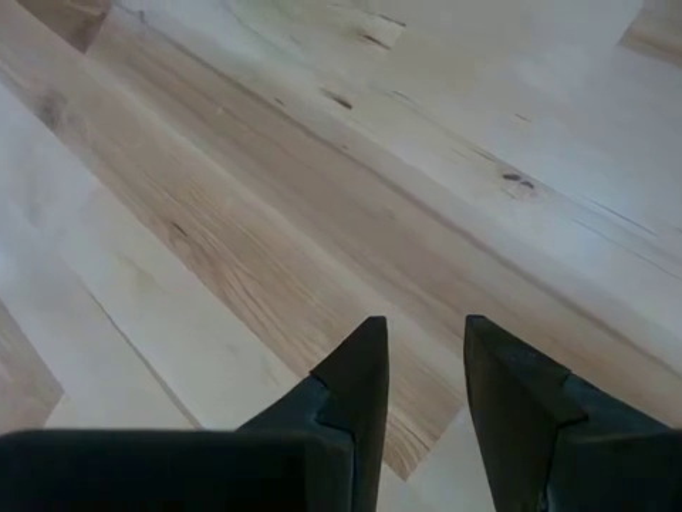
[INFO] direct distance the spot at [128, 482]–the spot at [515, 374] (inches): 2.2
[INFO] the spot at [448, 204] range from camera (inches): 6.1
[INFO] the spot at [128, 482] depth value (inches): 1.5
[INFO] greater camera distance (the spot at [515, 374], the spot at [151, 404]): spot at [151, 404]
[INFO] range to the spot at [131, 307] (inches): 8.5
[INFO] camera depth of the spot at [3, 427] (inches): 9.5
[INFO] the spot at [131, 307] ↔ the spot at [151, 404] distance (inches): 1.7
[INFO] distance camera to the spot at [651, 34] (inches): 5.3
